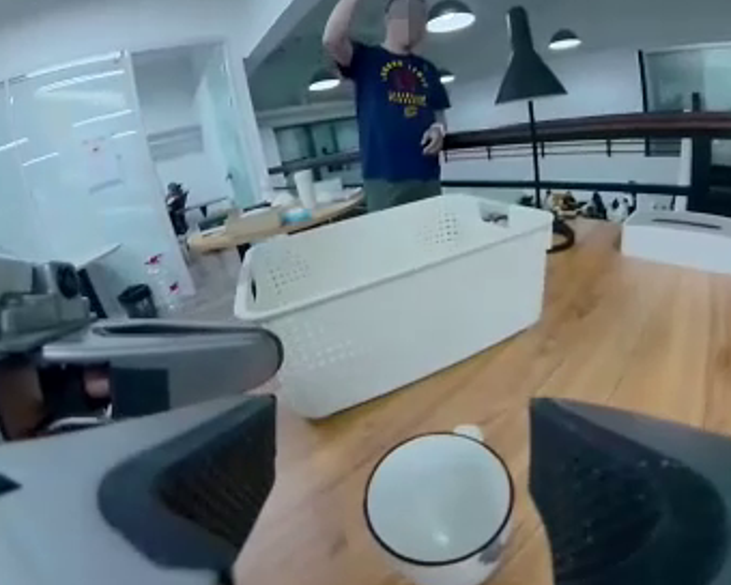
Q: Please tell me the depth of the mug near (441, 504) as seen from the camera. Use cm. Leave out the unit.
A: 14.8
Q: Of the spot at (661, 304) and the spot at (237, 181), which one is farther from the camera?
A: spot at (237, 181)
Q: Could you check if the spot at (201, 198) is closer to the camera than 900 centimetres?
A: Yes.
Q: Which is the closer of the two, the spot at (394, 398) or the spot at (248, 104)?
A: spot at (394, 398)
